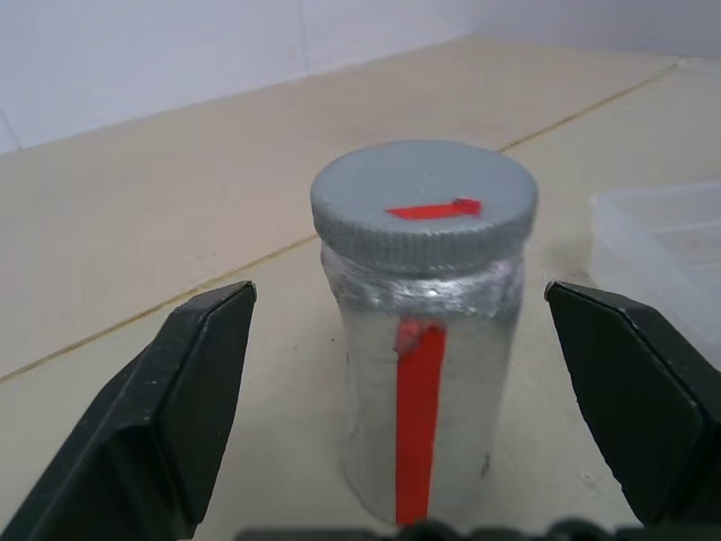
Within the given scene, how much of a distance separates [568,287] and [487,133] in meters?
0.350

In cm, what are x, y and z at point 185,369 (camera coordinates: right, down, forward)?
(-2.6, 1.4, 6.5)

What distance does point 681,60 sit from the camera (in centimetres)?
59.2

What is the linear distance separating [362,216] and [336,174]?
2.0cm

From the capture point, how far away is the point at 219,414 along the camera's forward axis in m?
0.076

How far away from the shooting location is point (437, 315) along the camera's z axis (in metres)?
0.086

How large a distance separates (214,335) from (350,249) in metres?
0.028

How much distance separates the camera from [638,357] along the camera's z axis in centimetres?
7.1

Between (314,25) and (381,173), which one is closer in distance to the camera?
(381,173)

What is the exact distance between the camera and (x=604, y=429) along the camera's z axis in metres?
0.080

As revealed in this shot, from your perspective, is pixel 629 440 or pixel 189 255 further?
pixel 189 255

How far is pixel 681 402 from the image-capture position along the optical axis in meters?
0.062

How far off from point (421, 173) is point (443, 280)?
0.025 m

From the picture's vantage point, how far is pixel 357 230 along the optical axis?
0.079m

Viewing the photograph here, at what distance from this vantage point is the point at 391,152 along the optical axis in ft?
0.335

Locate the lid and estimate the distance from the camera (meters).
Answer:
(425, 205), 0.083 meters

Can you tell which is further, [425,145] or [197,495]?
[425,145]

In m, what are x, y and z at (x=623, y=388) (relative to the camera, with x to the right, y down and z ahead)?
(0.044, 0.020, 0.075)
